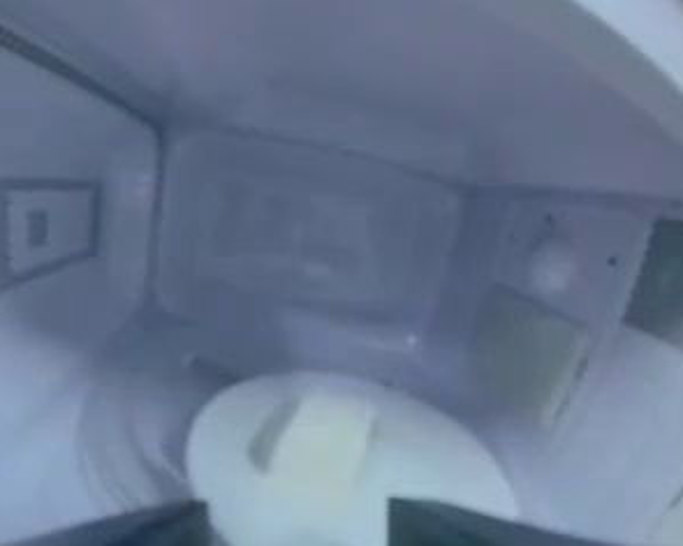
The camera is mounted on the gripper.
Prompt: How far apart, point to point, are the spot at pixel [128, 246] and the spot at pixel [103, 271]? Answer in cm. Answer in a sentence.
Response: The distance separating the spot at pixel [128, 246] and the spot at pixel [103, 271] is roughly 3.7 centimetres.

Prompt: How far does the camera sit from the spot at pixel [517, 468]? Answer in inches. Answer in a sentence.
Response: Along the camera's viewing axis, the spot at pixel [517, 468] is 7.0 inches out.

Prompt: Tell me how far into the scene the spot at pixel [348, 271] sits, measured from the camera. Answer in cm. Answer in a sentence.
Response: The spot at pixel [348, 271] sits 33.0 centimetres from the camera.

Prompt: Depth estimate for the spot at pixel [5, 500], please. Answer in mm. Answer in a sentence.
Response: The spot at pixel [5, 500] is at a depth of 72 millimetres.

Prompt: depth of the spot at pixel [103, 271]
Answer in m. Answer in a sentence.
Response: Looking through the camera, the spot at pixel [103, 271] is about 0.222 metres away.

